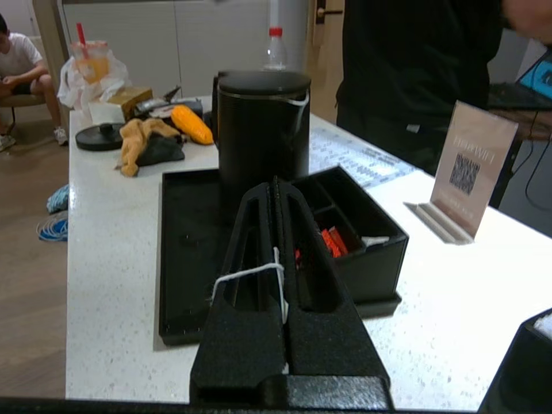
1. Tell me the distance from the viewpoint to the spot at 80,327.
About 35.7 cm.
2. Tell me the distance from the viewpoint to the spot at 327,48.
About 240.1 cm.
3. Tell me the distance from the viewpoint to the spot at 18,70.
About 278.9 cm.
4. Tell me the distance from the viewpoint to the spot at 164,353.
About 33.8 cm.
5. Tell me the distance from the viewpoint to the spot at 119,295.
About 40.2 cm.
